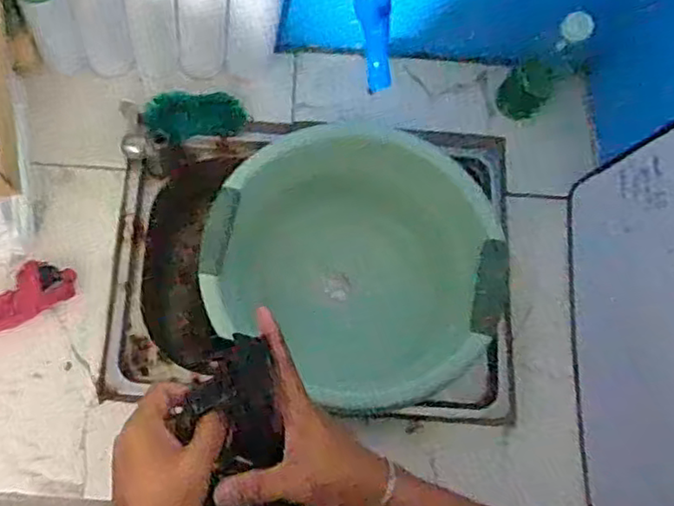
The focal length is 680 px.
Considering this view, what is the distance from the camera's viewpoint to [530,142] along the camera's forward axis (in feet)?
3.10

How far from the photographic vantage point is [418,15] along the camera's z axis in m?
0.93

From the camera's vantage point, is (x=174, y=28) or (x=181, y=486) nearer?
(x=181, y=486)

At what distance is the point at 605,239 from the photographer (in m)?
0.82

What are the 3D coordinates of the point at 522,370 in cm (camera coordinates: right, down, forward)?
(21.0, 13.8, 84.5)

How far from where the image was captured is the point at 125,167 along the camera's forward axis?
828mm

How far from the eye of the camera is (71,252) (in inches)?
30.95

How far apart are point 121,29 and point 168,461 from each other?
0.55 meters

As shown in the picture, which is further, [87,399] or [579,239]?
[579,239]

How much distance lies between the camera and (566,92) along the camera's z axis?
912mm

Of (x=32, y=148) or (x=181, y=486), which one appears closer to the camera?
(x=181, y=486)

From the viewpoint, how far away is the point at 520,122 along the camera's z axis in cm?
94.1

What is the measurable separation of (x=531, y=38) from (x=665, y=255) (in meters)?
0.32

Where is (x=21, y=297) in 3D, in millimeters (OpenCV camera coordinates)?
(-359, 50, 722)

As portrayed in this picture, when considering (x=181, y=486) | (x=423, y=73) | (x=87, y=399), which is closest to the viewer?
(x=181, y=486)

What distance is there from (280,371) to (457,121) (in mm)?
542

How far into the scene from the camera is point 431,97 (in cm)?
95.2

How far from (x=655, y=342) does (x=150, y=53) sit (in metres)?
0.65

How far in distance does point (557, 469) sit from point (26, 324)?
62.8cm

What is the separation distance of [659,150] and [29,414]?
748 mm

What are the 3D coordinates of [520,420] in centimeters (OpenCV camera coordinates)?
(20.2, 19.2, 82.2)

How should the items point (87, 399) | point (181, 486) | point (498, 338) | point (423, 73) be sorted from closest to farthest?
point (181, 486)
point (87, 399)
point (498, 338)
point (423, 73)

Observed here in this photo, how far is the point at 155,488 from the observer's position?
0.46m
